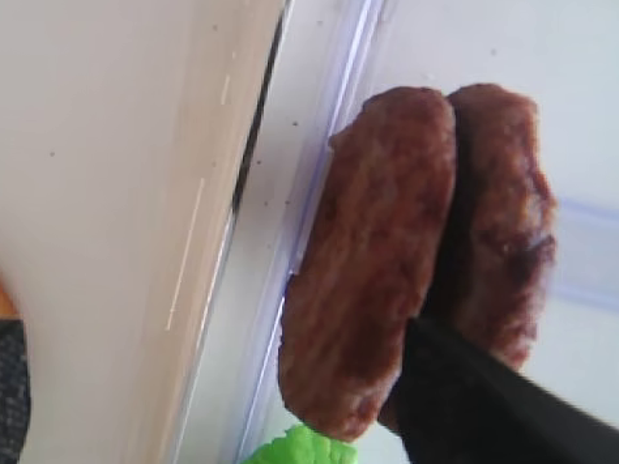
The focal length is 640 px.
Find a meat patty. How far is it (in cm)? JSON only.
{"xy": [363, 277], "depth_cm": 13.1}
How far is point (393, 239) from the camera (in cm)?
12.8
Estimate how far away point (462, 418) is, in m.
0.10
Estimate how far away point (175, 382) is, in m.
0.24
